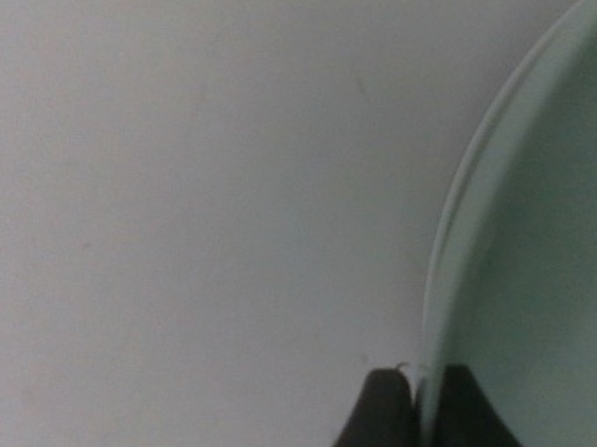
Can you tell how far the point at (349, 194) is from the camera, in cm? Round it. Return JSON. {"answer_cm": 19}
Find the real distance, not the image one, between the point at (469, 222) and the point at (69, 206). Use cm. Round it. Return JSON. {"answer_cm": 9}
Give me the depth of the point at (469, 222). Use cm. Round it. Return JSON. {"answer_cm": 16}
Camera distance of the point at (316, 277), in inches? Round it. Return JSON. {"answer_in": 8}
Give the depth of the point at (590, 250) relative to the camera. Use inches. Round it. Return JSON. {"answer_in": 5}
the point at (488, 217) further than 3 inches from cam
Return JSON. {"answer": true}
